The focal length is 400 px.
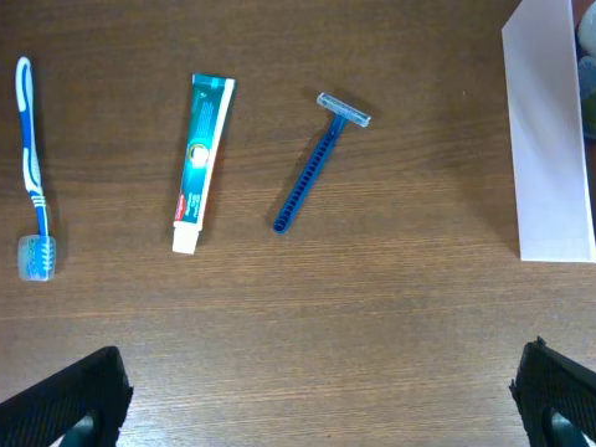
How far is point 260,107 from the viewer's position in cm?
33.5

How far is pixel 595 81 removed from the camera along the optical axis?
0.233 m

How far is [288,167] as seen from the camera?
327mm

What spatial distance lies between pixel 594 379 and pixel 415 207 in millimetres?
249

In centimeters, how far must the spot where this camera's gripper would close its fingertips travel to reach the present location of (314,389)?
23.4

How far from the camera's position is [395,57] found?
0.326 meters

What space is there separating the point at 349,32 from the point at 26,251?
1.031 feet

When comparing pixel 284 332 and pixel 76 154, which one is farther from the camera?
pixel 76 154

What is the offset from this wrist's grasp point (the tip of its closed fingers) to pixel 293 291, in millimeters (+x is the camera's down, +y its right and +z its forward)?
(19, -8, 223)

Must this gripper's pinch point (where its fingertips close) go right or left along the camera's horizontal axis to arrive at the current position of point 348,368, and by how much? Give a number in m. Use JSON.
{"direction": "right", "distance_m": 0.034}

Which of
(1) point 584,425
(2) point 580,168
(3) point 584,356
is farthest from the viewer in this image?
(3) point 584,356

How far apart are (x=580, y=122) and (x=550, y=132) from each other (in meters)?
0.029

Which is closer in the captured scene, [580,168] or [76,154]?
[580,168]

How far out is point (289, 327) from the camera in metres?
0.315

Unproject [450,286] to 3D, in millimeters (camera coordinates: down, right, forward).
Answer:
(48, 118, 304)

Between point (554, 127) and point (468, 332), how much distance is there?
158mm

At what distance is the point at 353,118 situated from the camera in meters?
0.314

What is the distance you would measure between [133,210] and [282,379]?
0.181 metres

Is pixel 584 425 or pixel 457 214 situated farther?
pixel 457 214

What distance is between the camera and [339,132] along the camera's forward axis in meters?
0.321

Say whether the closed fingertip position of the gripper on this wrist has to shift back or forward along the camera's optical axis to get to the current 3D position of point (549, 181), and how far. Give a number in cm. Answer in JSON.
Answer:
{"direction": "forward", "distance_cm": 15.2}

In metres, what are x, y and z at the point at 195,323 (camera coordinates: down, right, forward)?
(0.079, -0.080, 0.324)

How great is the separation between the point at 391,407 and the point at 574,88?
0.812ft

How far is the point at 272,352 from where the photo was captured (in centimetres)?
31.5

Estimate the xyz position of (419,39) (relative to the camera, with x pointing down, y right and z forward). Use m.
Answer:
(-0.152, 0.100, 0.325)

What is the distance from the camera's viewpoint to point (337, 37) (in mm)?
333

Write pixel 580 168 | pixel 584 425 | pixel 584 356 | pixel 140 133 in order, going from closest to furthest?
pixel 584 425 → pixel 580 168 → pixel 584 356 → pixel 140 133
